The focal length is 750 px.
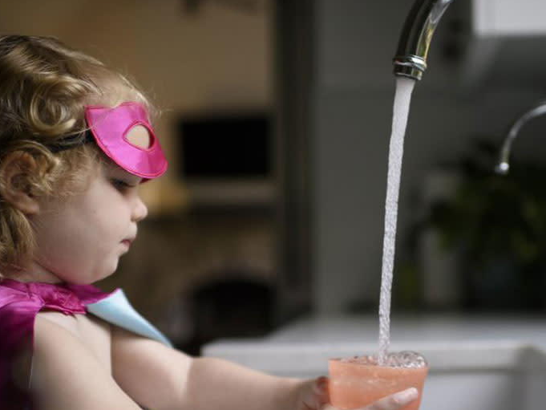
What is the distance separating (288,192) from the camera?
2759 mm

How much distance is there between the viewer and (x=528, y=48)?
1660mm

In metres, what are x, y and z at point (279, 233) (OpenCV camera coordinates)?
(0.03, 0.11, 2.83)

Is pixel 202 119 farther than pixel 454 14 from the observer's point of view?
Yes

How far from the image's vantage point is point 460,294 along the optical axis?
85.6 inches

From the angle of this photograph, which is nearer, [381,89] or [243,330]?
[381,89]

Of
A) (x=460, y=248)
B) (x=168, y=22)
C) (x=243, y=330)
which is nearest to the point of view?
(x=460, y=248)

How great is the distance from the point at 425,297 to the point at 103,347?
4.74 ft

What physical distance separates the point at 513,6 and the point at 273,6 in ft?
5.19

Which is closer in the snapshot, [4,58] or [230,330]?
[4,58]

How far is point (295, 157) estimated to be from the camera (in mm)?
2756

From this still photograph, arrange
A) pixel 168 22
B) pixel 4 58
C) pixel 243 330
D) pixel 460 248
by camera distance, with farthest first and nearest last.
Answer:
pixel 168 22 > pixel 243 330 > pixel 460 248 > pixel 4 58

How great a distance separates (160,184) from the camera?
747cm

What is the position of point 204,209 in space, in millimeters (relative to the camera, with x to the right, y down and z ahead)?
(-675, 42, 7543)

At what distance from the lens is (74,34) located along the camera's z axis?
6413 mm

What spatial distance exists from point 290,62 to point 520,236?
4.27ft

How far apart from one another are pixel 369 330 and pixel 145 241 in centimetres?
609

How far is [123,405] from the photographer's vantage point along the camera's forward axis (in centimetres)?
66

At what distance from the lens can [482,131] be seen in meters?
2.37

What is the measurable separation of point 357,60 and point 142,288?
5.24m

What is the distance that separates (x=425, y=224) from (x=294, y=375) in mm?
1014

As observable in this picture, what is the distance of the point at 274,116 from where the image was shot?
113 inches

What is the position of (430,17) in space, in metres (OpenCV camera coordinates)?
(0.15, -0.18, 0.71)
